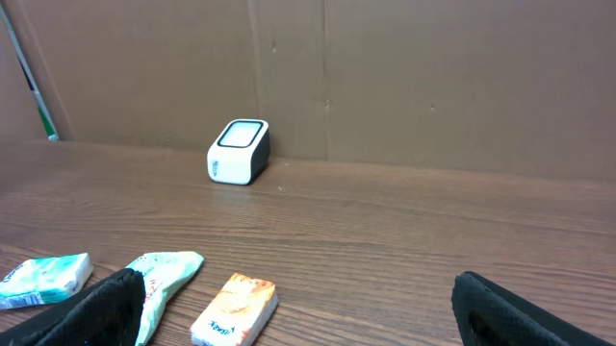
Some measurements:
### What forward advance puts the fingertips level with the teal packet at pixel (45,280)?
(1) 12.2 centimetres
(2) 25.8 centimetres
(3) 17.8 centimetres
3

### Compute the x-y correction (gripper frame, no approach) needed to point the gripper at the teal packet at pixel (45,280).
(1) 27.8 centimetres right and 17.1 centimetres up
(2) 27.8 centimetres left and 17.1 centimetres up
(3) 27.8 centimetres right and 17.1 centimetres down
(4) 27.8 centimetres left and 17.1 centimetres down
4

